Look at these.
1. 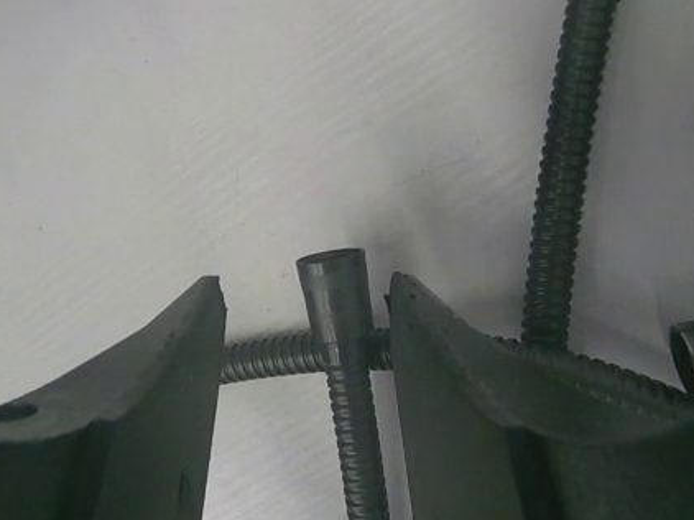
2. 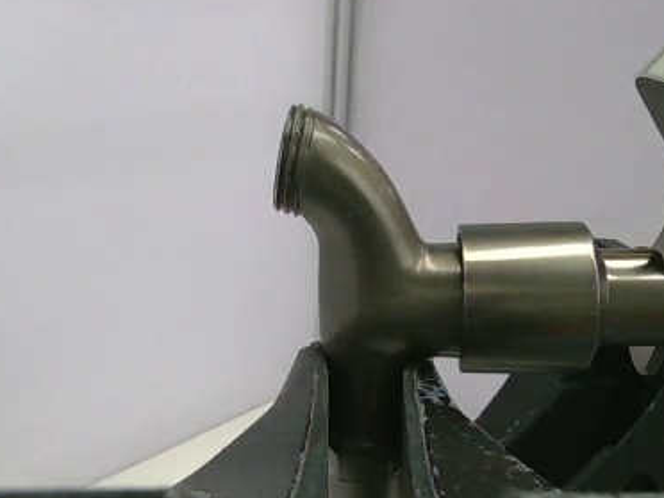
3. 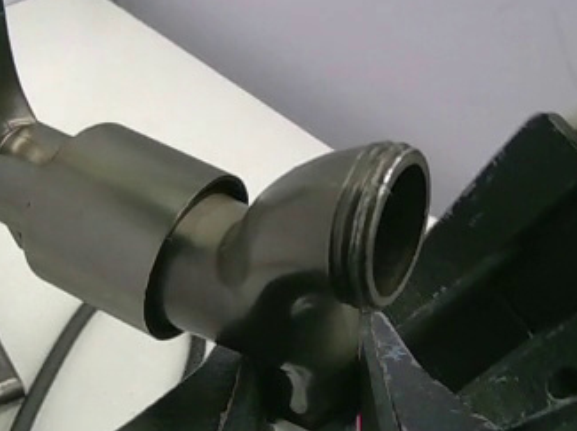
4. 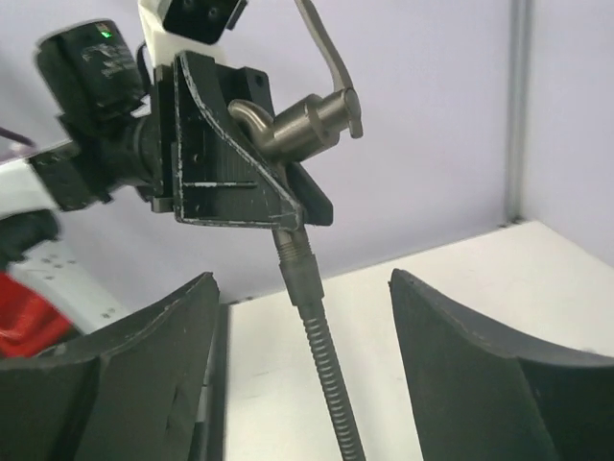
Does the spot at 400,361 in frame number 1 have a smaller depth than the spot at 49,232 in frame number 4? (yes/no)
yes

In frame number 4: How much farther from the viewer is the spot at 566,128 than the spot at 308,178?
445 mm

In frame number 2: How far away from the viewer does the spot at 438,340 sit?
125 mm

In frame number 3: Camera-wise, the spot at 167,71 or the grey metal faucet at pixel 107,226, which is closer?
the grey metal faucet at pixel 107,226

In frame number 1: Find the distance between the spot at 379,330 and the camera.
212 mm

